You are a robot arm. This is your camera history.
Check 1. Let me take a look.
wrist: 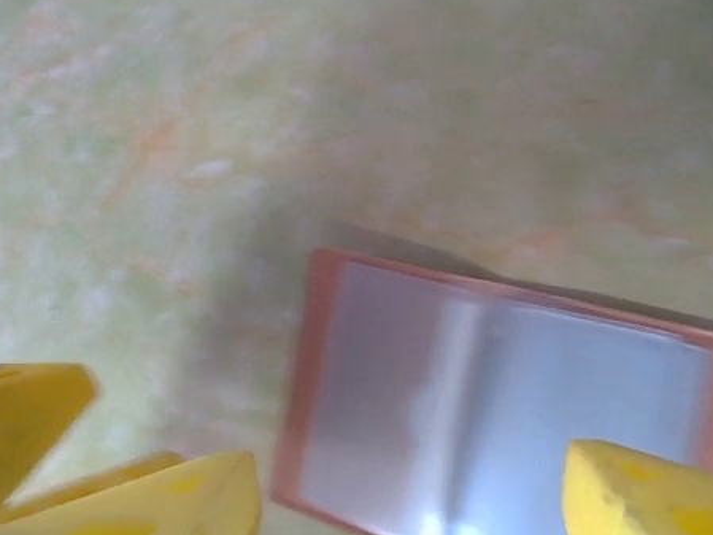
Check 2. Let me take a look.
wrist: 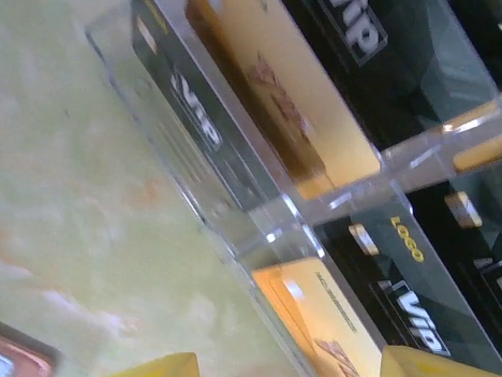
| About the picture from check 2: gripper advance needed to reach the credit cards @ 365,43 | 5.7 centimetres. |
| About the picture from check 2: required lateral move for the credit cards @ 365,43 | Right. |
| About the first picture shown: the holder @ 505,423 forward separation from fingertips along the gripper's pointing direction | 9.4 centimetres. |
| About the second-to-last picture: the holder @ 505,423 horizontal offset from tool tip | Right 3.5 centimetres. |
